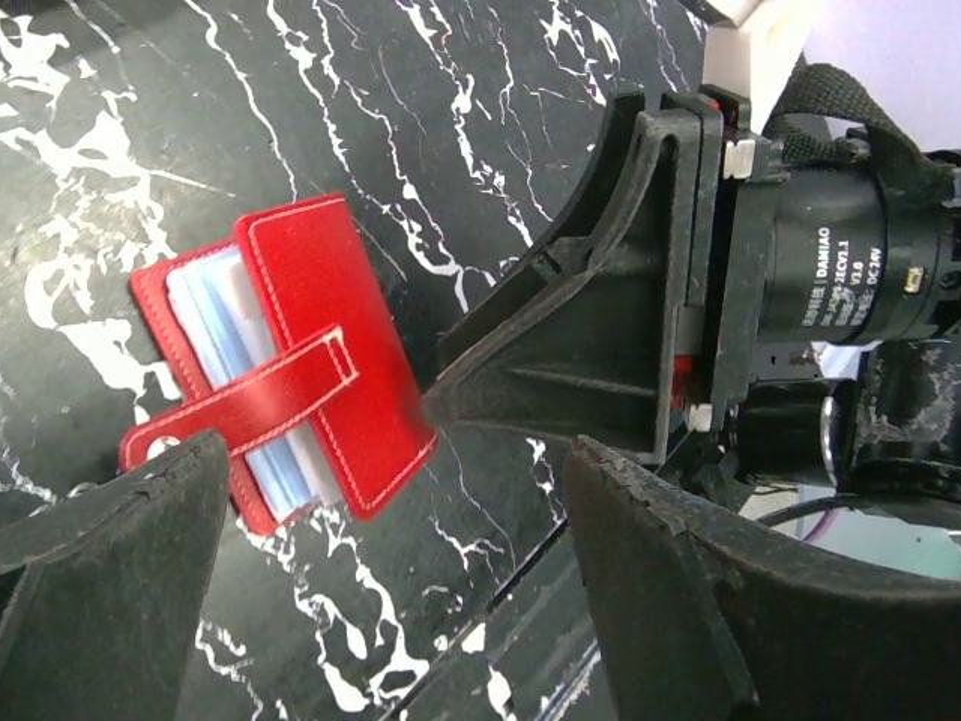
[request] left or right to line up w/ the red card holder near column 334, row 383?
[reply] Left.
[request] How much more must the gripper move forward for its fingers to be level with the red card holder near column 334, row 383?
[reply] 2.0 inches.
